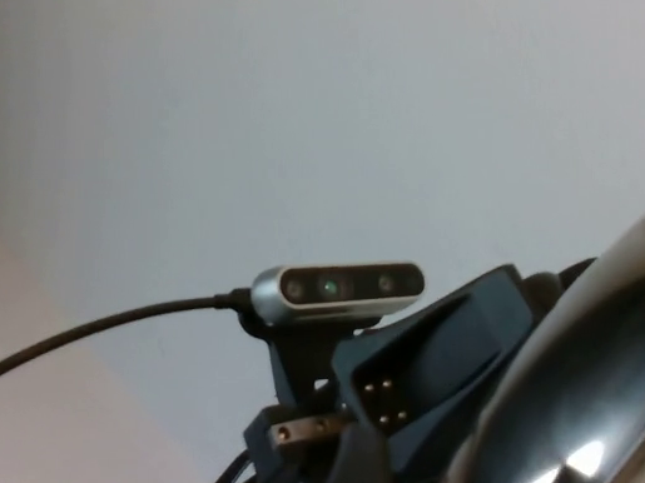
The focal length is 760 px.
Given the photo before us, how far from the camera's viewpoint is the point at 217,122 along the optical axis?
78.4 cm

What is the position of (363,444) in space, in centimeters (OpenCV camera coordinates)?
(0.6, 2.9, 10.5)

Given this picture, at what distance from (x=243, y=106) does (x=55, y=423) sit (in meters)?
0.471

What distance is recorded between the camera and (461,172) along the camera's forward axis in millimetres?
652

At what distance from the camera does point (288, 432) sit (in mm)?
240

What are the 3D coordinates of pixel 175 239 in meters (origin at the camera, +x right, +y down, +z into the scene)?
(-0.168, -0.002, 0.871)

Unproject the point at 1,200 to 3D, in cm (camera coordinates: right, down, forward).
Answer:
(-43.8, -5.5, 104.5)

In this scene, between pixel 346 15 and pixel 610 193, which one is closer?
pixel 610 193

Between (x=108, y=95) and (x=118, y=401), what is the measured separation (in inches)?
15.08

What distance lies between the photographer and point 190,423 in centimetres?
93.8

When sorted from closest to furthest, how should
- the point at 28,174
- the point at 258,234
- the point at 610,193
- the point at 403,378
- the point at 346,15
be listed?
the point at 403,378 → the point at 610,193 → the point at 346,15 → the point at 258,234 → the point at 28,174

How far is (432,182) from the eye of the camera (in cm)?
66.9

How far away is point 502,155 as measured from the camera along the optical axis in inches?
24.76

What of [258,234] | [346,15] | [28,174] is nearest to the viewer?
[346,15]

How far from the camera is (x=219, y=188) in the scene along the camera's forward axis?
0.809 metres

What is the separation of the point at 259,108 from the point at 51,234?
408 millimetres

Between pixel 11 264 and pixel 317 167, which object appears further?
pixel 11 264

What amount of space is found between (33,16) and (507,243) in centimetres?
61.2

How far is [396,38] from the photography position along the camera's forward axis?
2.141 ft

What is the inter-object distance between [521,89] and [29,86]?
0.617m

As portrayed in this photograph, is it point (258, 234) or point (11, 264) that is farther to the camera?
point (11, 264)

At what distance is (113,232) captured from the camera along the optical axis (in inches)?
36.63

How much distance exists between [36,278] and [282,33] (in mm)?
558
